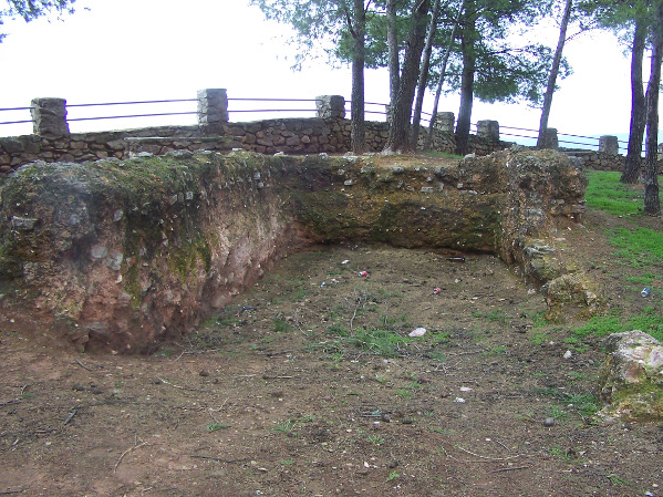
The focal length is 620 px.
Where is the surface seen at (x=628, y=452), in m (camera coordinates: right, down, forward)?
(1.77, 1.22, 3.58)

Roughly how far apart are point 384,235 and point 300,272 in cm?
146

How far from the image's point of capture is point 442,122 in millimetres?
19438

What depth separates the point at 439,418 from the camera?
4.26m

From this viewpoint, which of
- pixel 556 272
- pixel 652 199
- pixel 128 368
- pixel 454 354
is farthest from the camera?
pixel 652 199

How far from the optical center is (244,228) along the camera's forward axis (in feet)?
24.3

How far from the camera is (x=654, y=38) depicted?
922cm

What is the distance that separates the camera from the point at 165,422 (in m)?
3.98

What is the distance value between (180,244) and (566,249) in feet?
14.6

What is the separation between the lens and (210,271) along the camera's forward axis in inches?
257

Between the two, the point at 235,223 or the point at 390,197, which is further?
the point at 390,197

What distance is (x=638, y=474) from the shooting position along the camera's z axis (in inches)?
132

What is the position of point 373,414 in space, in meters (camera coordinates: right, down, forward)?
(0.29, 1.15, 4.28)

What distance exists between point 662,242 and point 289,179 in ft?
16.7

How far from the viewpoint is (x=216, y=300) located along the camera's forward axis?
665 cm

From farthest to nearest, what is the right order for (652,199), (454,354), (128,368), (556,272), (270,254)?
(652,199), (270,254), (556,272), (454,354), (128,368)

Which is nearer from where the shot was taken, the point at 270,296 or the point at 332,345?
the point at 332,345

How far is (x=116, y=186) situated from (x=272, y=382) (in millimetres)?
2064

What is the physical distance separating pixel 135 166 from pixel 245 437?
3049mm

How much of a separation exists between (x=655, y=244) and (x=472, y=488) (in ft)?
18.7

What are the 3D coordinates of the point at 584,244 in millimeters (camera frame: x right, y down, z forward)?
(3260, -57, 7761)

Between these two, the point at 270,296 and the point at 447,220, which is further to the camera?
the point at 447,220

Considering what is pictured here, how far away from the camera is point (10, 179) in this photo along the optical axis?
16.5 ft
